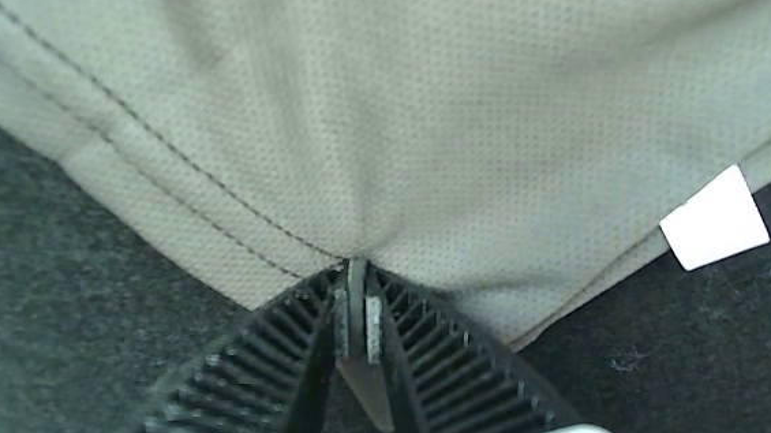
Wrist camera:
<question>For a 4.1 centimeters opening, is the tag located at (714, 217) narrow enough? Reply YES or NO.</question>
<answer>YES</answer>
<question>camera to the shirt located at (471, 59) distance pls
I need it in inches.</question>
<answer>5.3 inches.</answer>
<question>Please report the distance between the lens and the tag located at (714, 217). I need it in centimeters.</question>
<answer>It's 14.5 centimeters away.</answer>
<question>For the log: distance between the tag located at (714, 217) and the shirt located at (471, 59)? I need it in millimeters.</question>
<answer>It's about 68 millimeters.</answer>
